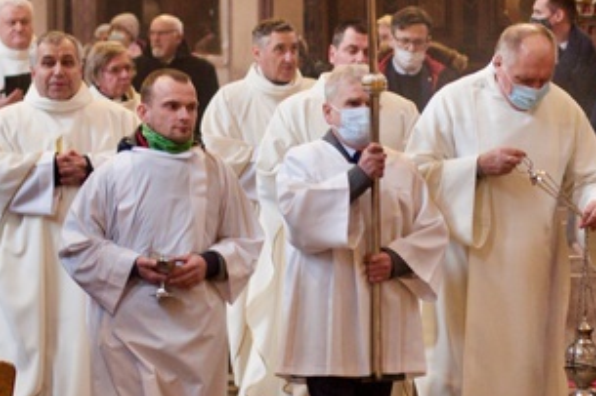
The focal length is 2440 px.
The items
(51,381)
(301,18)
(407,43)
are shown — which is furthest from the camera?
(301,18)

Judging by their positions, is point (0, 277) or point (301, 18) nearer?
point (0, 277)

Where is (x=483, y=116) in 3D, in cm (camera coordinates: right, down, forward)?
(67, -30, 887)

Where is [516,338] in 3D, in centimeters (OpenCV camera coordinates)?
(78, 50, 871)

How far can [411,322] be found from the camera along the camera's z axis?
331 inches

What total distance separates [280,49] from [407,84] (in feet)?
2.73

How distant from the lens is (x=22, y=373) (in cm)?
970

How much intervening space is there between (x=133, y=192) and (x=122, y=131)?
199cm

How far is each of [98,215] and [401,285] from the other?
1.13 meters

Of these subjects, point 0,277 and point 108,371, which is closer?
point 108,371

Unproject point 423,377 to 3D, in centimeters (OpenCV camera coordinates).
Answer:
(45, 65, 884)

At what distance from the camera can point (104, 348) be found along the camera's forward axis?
7.89m

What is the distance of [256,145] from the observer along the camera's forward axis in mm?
11693

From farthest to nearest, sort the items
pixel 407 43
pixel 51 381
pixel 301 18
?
1. pixel 301 18
2. pixel 407 43
3. pixel 51 381

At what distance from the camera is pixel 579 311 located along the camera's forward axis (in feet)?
31.6

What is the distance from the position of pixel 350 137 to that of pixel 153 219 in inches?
33.0

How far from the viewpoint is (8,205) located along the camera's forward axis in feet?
31.7

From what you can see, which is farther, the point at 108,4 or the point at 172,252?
the point at 108,4

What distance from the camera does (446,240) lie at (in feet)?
27.8

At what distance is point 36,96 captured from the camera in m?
9.83

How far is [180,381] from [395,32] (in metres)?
4.31

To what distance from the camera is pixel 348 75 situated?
8398 mm

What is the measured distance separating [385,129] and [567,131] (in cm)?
141
